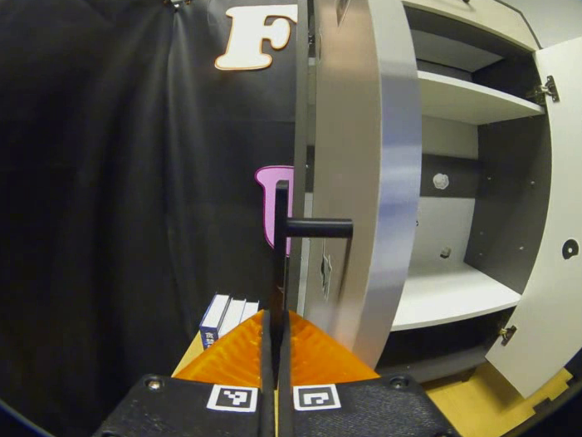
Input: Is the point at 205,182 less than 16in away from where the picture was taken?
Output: yes
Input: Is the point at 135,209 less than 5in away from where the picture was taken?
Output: no
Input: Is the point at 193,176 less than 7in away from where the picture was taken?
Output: no
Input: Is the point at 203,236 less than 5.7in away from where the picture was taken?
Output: no
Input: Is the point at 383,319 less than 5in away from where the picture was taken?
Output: yes
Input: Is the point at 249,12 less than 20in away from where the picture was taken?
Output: yes
